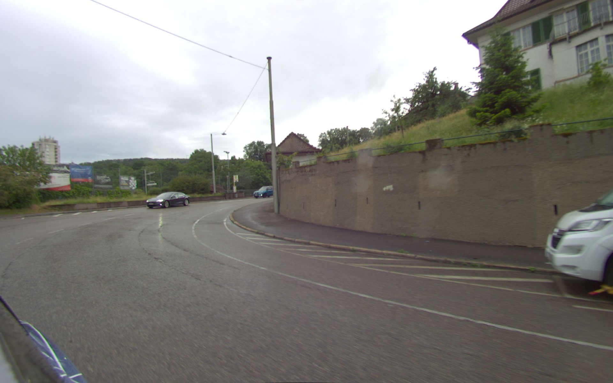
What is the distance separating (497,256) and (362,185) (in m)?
5.87

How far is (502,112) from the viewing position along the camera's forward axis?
13314 millimetres

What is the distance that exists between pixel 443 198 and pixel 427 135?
6.68 meters

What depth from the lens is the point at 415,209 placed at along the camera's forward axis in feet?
37.3

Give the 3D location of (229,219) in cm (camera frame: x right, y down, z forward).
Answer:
(-543, 208, 2386)

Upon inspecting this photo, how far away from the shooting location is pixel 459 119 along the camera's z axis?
17.9 meters

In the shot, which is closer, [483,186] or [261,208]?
[483,186]

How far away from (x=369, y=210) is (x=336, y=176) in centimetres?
252

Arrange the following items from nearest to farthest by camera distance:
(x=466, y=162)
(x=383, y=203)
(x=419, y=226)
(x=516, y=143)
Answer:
(x=516, y=143) → (x=466, y=162) → (x=419, y=226) → (x=383, y=203)

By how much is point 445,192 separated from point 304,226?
7835 millimetres

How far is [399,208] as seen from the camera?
1183 centimetres

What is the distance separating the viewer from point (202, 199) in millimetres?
44195

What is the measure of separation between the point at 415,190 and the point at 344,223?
12.0ft

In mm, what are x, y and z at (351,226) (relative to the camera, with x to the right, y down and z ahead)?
(2122, 1478, 13571)

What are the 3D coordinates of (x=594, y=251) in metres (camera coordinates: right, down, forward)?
(4.36, 0.88, 4.74)

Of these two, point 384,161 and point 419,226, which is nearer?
point 419,226

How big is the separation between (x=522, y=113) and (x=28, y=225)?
2758cm

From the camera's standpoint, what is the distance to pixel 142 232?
51.5 ft

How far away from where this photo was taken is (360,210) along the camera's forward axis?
13.3m

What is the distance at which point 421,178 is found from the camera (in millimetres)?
11304

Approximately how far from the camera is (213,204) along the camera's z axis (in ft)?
141

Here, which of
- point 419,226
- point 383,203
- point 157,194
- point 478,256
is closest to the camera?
point 478,256

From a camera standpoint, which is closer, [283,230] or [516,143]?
[516,143]
